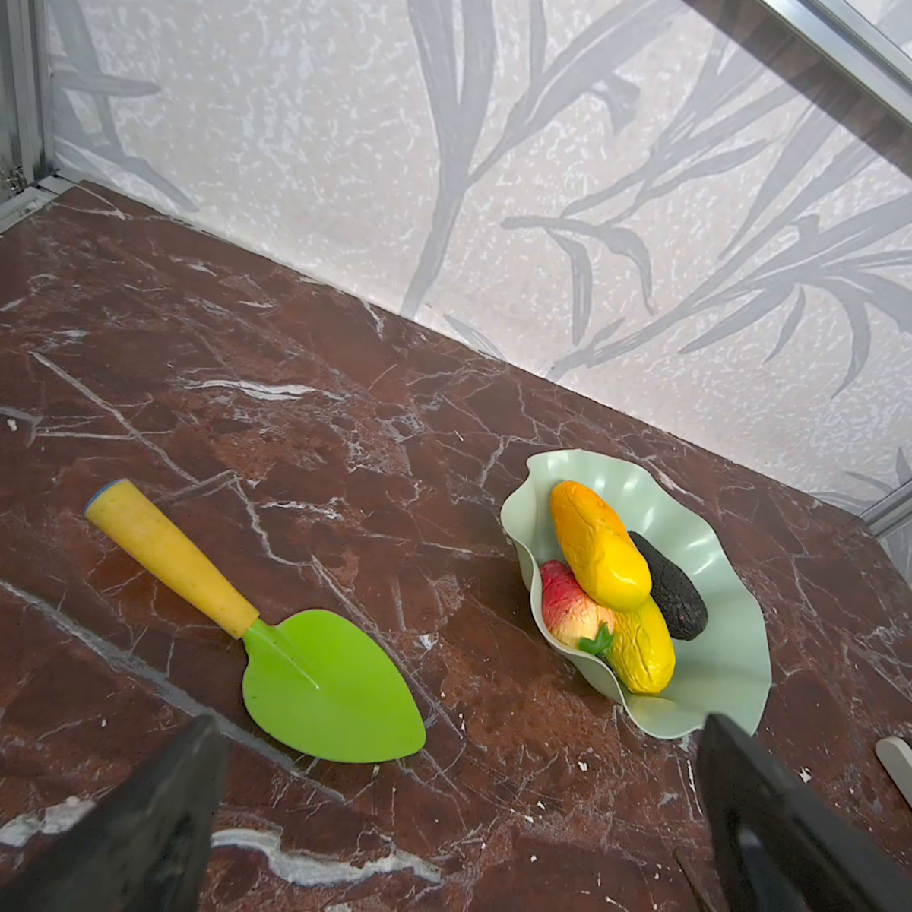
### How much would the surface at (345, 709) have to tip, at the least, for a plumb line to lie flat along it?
77 deg

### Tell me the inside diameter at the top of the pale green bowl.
20cm

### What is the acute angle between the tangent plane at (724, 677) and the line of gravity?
36 deg

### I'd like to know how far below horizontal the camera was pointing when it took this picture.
39 deg

